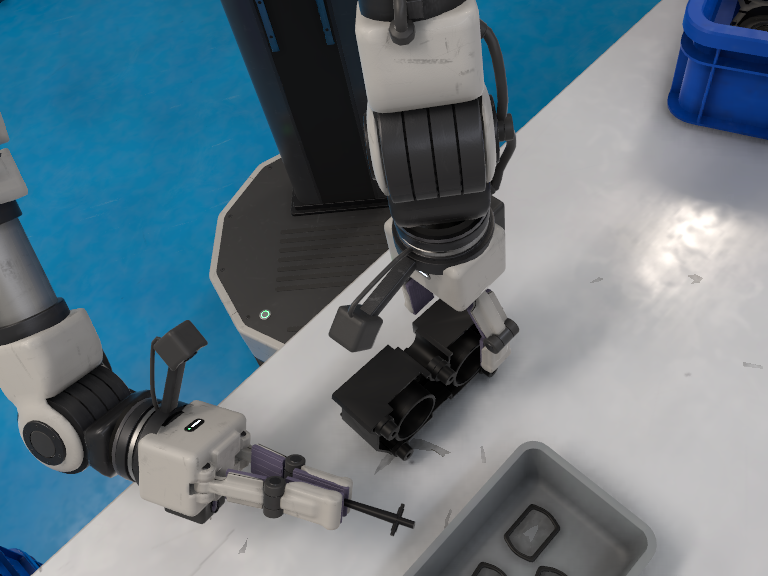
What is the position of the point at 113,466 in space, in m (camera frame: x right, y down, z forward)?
(-0.199, 0.132, 0.542)

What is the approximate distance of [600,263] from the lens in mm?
698

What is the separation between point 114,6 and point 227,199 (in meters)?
0.996

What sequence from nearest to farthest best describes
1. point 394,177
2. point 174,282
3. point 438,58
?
point 438,58 → point 394,177 → point 174,282

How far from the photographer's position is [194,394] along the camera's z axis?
61.47 inches

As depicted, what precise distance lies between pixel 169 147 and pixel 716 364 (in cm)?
167.1

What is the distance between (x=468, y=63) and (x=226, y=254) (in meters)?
1.111

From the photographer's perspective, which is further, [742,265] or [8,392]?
[742,265]

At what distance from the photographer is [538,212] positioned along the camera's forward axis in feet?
2.430

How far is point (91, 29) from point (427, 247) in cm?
224.2

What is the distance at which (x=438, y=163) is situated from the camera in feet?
1.323

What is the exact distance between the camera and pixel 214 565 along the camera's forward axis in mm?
598

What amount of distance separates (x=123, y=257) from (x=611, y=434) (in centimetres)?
146.2

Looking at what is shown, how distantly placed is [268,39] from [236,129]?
0.906m

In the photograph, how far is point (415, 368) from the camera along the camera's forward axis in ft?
1.897

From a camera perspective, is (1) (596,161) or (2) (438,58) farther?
(1) (596,161)

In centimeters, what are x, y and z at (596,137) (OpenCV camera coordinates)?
(22.6, -16.0, 78.3)

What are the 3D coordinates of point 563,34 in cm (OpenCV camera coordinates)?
(48.7, -68.7, 199.4)

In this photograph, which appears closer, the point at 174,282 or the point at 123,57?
the point at 174,282

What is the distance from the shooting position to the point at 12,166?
0.530 m

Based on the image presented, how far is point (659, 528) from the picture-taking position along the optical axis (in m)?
0.562

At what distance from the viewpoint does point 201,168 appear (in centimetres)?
192.5

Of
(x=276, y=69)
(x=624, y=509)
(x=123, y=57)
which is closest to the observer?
(x=624, y=509)
